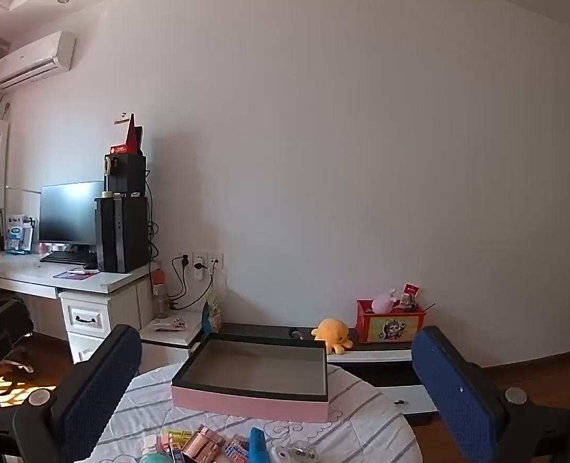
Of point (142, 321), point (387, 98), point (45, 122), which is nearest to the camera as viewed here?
point (142, 321)

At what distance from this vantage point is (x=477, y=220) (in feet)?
5.393

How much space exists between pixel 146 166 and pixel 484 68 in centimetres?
217.0

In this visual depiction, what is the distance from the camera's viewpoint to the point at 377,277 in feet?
5.579

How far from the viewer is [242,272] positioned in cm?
173.9

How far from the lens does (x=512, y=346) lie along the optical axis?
1.677m

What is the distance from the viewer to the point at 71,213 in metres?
1.605

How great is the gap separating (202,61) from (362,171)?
1.126 m

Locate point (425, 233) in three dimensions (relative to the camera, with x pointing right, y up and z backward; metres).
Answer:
(0.774, -0.006, -1.669)

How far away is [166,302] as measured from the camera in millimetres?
1674

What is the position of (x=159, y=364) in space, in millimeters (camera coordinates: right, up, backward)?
(-606, -648, -1397)

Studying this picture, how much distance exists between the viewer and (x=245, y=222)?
67.67 inches

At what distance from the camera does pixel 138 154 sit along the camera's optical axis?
1.540 metres

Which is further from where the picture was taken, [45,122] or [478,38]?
[45,122]

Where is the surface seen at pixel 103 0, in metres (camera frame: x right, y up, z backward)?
(-1.314, 1.718, -1.648)

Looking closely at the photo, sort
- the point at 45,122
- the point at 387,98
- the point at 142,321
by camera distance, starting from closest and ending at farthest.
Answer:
the point at 142,321 < the point at 387,98 < the point at 45,122

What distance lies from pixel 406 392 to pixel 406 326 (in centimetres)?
33.1

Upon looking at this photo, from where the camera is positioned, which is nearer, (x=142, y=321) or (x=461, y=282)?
(x=142, y=321)

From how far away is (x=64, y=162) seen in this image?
1762 millimetres

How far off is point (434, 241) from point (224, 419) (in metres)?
1.528

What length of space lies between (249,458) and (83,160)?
2025 mm

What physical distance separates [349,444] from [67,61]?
8.498 feet

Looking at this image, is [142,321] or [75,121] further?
[75,121]
